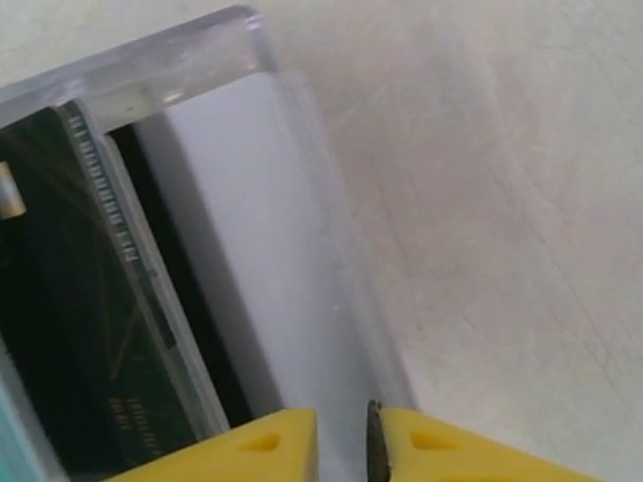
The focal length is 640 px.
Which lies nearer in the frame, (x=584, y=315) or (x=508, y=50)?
(x=508, y=50)

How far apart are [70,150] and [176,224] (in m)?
0.023

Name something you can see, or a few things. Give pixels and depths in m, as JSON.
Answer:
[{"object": "grey card", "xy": [257, 252], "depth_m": 0.119}, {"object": "black card", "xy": [57, 300], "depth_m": 0.123}]

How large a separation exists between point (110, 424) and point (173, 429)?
15mm

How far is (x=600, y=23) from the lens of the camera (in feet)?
0.619

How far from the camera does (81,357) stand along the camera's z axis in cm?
12.5

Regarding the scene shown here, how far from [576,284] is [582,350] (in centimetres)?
2.3

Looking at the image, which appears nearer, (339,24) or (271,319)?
(271,319)

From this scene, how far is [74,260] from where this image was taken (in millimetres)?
118

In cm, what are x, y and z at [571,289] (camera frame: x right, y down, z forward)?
(8.0, 1.5, 20.2)

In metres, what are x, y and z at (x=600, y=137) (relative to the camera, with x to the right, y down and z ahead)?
(0.088, -0.033, 0.195)

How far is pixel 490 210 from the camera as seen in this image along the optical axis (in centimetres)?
19.2

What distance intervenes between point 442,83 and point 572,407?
0.115 meters

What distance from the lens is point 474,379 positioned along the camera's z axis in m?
0.200

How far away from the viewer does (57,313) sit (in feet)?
0.405

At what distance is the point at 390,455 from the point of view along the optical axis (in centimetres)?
7.6

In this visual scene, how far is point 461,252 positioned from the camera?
7.55 inches

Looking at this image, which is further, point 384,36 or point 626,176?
point 626,176
